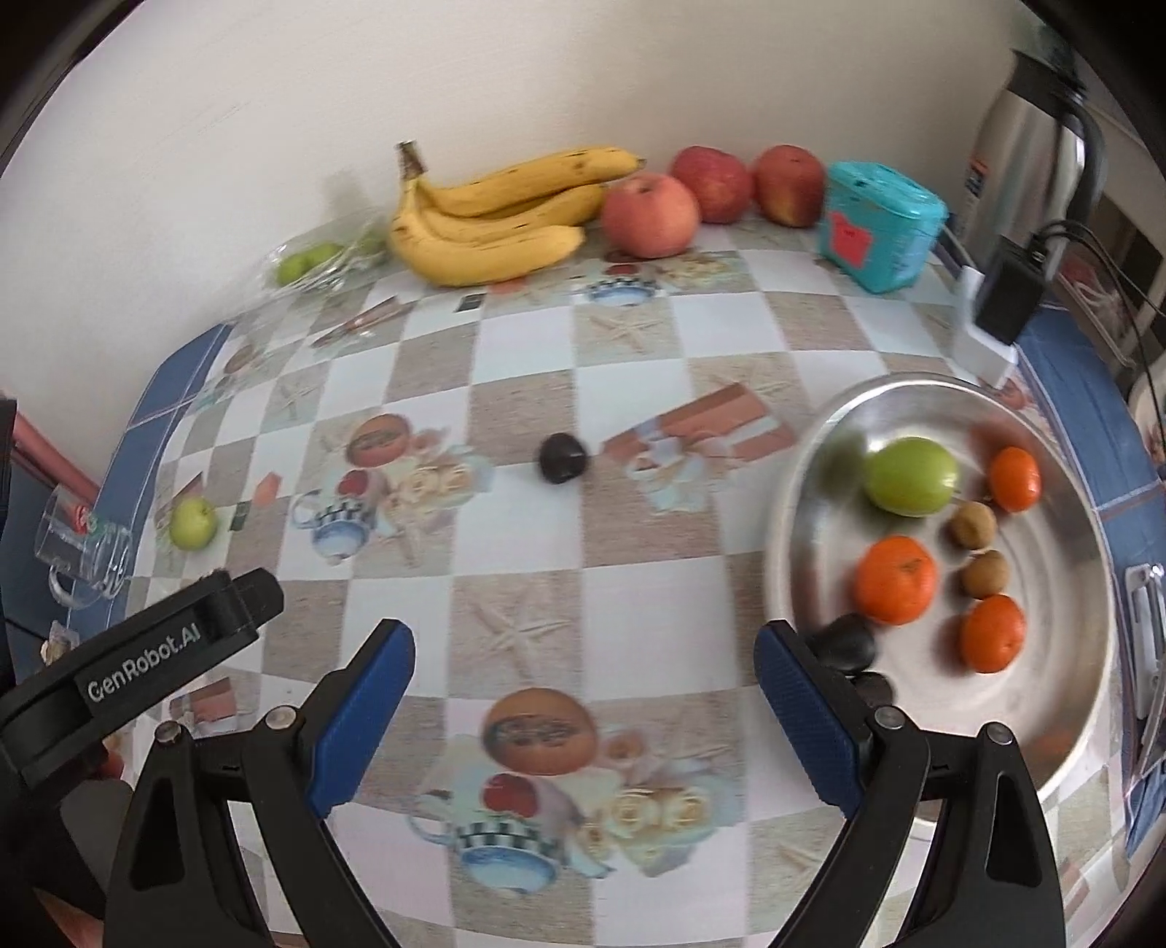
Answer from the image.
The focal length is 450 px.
For a 5.7 centimetres opening, is the small dark fruit at (562, 458) narrow enough?
yes

Is the metal bowl at (817, 467) or the small dark fruit at (562, 458) the nearer one?
the metal bowl

nearer the camera? the teal box at (879, 223) or the green apple at (913, 476)
the green apple

